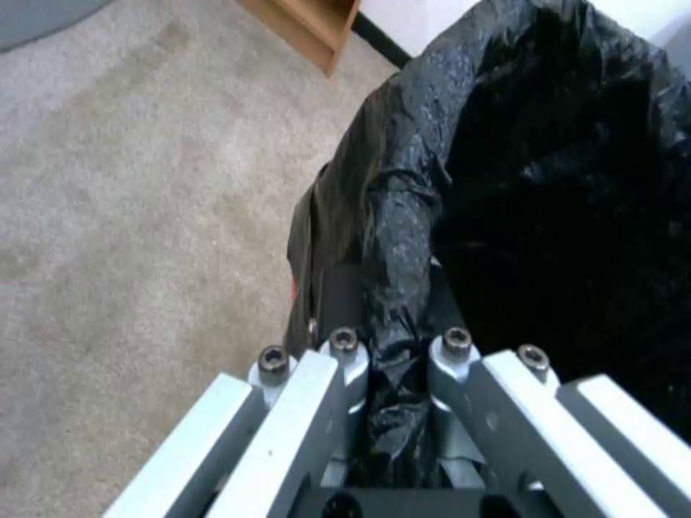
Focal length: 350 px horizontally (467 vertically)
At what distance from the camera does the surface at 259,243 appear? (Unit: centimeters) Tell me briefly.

The surface at 259,243 sits about 54.4cm away.

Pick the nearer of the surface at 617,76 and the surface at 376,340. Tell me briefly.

the surface at 376,340

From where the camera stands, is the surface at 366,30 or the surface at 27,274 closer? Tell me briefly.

the surface at 27,274

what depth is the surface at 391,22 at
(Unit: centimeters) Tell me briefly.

110.7cm from the camera.

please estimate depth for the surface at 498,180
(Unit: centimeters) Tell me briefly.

The depth is 20.9cm.

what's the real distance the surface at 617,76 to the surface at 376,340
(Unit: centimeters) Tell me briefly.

~15.5cm

